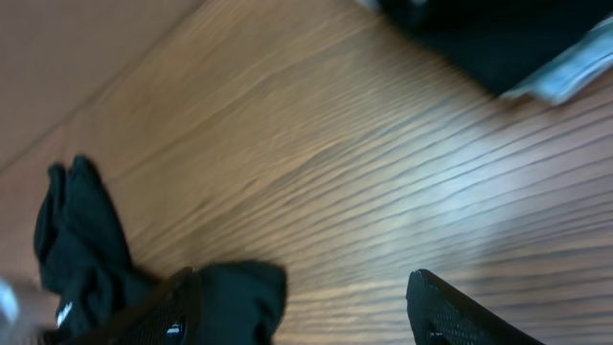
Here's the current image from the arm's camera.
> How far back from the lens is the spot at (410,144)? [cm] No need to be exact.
25 cm from the camera.
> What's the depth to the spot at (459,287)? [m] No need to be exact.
0.22 m from the camera.
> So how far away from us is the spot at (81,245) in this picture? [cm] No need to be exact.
45 cm, roughly.
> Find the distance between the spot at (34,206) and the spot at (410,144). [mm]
Straight line: 698 mm.
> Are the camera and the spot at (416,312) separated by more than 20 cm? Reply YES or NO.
NO
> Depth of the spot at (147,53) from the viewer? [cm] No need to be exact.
About 46 cm.
